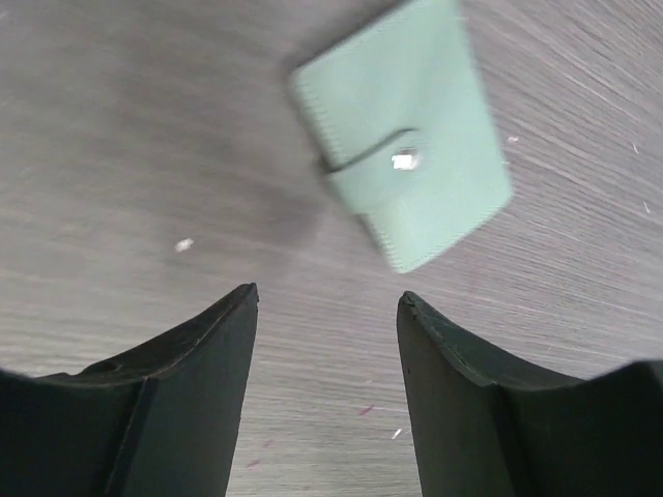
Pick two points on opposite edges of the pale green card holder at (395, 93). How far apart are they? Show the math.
True size ≈ 11.2 cm
Edge pixels: (366, 27), (454, 242)
Size in the image = √((454 - 366)² + (242 - 27)²) = 232 px
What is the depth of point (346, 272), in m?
0.207
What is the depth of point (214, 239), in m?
0.177
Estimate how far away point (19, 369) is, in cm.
16.8
